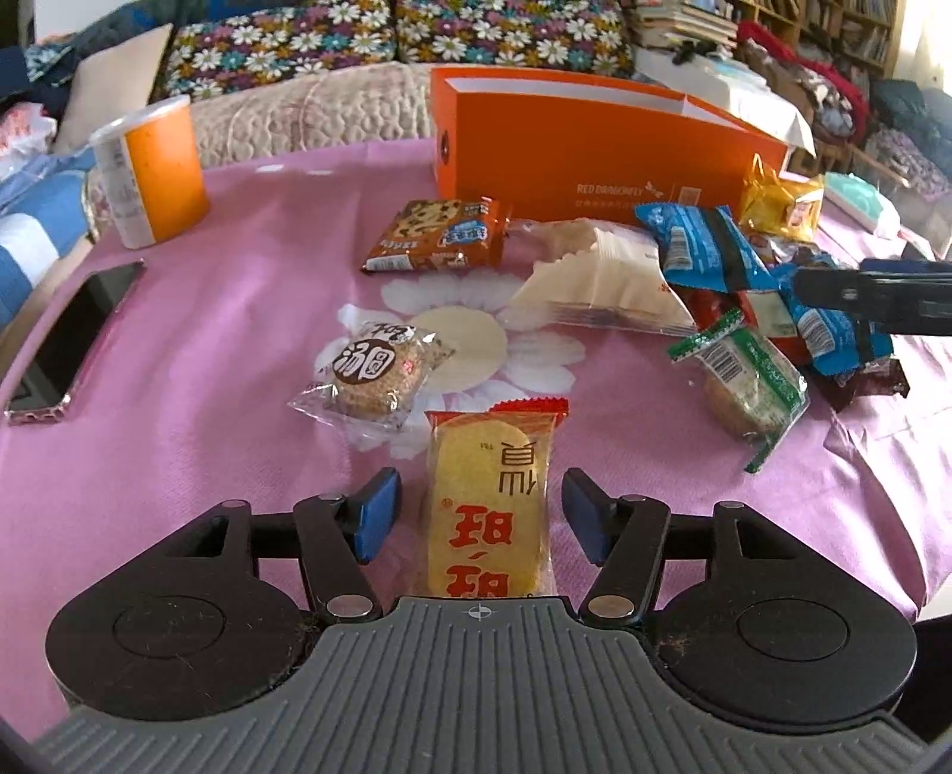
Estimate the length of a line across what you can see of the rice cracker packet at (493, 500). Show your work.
True span ≈ 3.8 cm
Opposite edges: (427, 497), (547, 503)
Apparent span = √((547 - 427)² + (503 - 497)²) = 120 px
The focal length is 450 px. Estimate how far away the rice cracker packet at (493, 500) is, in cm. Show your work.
Depth = focal length × true span / apparent span = 450 × 3.8 / 120 = 14.2 cm
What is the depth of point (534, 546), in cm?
12.8
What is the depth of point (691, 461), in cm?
17.9
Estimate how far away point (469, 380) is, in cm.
20.7
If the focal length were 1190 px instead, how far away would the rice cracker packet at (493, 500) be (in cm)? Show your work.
Depth = focal length × true span / apparent span = 1190 × 3.8 / 120 = 37.7 cm
